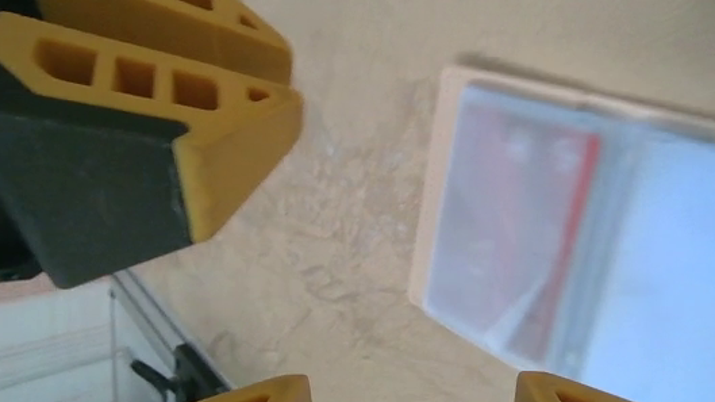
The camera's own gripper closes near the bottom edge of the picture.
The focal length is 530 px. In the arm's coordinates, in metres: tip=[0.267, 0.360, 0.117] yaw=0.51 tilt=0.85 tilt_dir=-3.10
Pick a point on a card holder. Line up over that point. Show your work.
Card holder: at (711, 276)
Spot straight below the gripper: (648, 287)
Gap right in the picture ≈ 0.017 m
Gap up in the picture ≈ 0.006 m
Picture right, in the arm's axes = (cos(yaw), sin(yaw)) = (cos(0.51), sin(0.51)) = (0.873, 0.488)
Picture up, in the arm's axes = (-sin(yaw), cos(yaw)) = (-0.488, 0.873)
Move = gap right * picture right + gap up * picture up = 0.017 * (0.873, 0.488) + 0.006 * (-0.488, 0.873) = (0.012, 0.014) m
New position = tip + move = (0.267, 0.360) + (0.012, 0.014) = (0.279, 0.374) m
Distance to move = sqrt(0.012^2 + 0.014^2) = 0.018 m
Lined up already (within 0.02 m)? 0.018 < 0.02, so yes
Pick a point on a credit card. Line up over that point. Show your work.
Credit card: at (515, 222)
Spot straight below the gripper: (648, 287)
Gap right in the picture ≈ -0.053 m
Gap up in the picture ≈ 0.015 m
Picture right, in the arm's axes = (cos(yaw), sin(yaw)) = (cos(0.51), sin(0.51)) = (0.873, 0.488)
Picture up, in the arm's axes = (-sin(yaw), cos(yaw)) = (-0.488, 0.873)
Move = gap right * picture right + gap up * picture up = -0.053 * (0.873, 0.488) + 0.015 * (-0.488, 0.873) = (-0.054, -0.013) m
New position = tip + move = (0.267, 0.360) + (-0.054, -0.013) = (0.213, 0.347) m
Distance to move = sqrt((-0.054)^2 + (-0.013)^2) = 0.056 m
Lined up already (within 0.02 m)? 0.056 >= 0.02, so no
